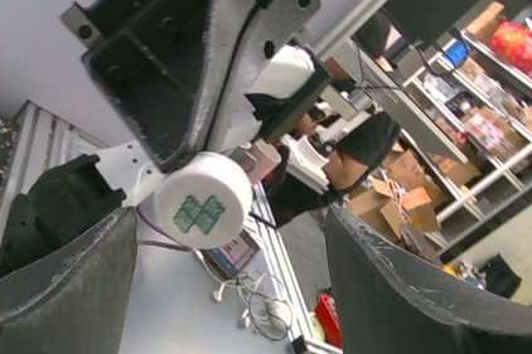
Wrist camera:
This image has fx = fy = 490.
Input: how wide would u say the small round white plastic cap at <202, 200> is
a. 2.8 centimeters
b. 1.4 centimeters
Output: a
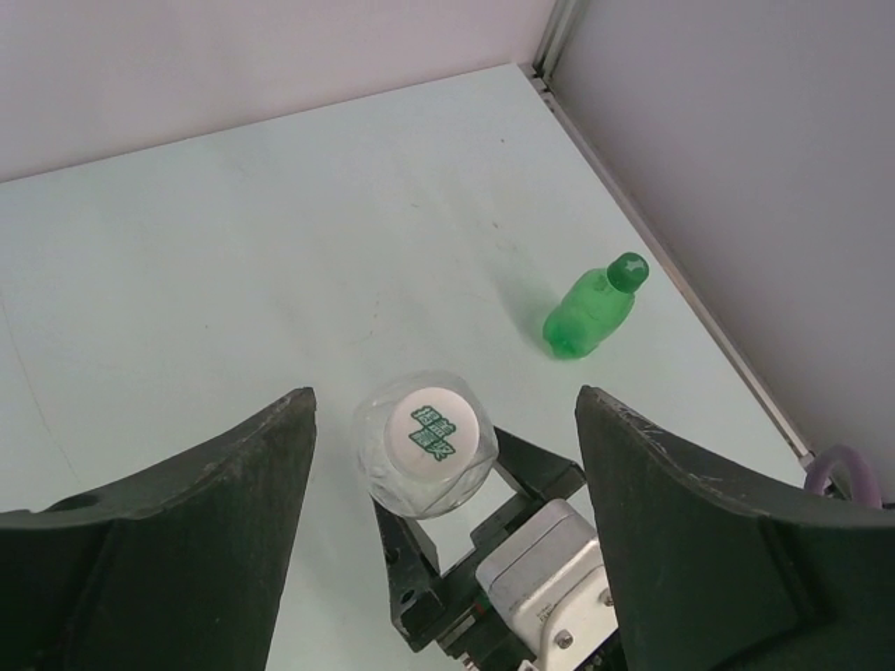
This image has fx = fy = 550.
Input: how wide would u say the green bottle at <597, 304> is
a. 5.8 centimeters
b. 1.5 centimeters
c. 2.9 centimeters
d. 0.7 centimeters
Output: a
